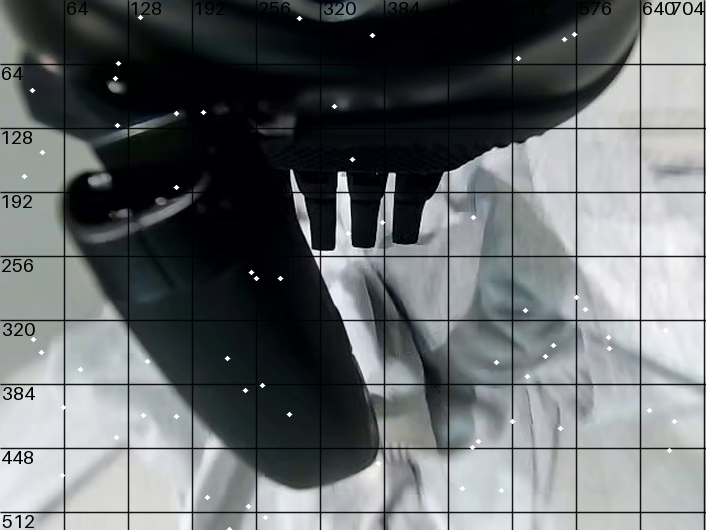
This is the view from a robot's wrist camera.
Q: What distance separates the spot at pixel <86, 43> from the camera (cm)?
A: 4.0
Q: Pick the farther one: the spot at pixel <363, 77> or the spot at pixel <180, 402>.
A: spot at pixel <180, 402>
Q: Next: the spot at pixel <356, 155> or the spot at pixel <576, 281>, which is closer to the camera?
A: spot at pixel <356, 155>
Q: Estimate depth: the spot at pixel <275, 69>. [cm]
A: 4.4
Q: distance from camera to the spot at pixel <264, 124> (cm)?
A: 5.3
